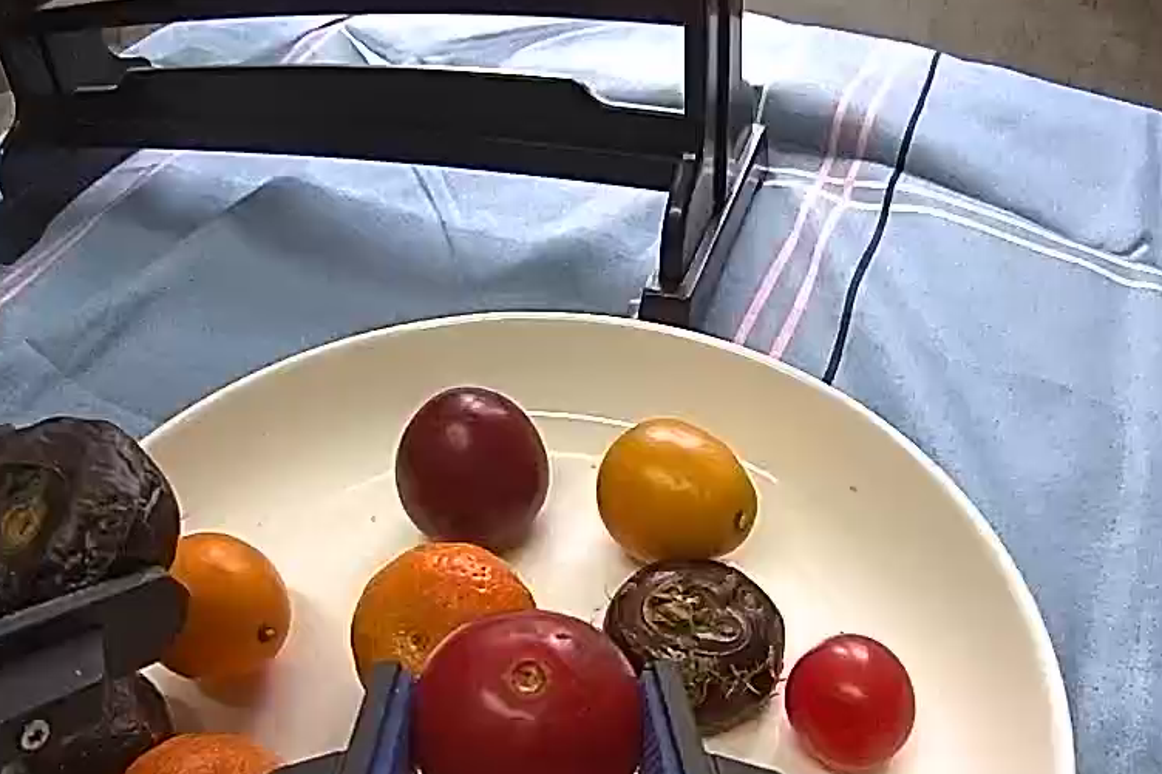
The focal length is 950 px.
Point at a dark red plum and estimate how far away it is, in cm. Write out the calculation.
Position in the image: (472, 465)
Endpoints: (396, 451), (549, 482)
Size in the image = √((549 - 396)² + (482 - 451)²) = 156 px
Physical size ≈ 4.0 cm
Depth = focal length · physical size / size in the image = 950 · 4.0 / 156 = 24.4 cm
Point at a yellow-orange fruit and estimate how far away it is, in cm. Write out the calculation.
Position in the image: (672, 487)
Endpoints: (597, 490), (756, 490)
Size in the image = 756 - 597 = 159 px
Physical size ≈ 4.0 cm
Depth = focal length · physical size / size in the image = 950 · 4.0 / 159 = 23.9 cm
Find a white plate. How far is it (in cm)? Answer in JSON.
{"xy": [1015, 617], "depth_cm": 19.6}
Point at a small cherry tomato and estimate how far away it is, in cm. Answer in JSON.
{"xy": [849, 700], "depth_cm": 19.2}
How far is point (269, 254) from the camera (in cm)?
38.8
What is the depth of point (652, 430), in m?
0.239
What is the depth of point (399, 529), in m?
0.267
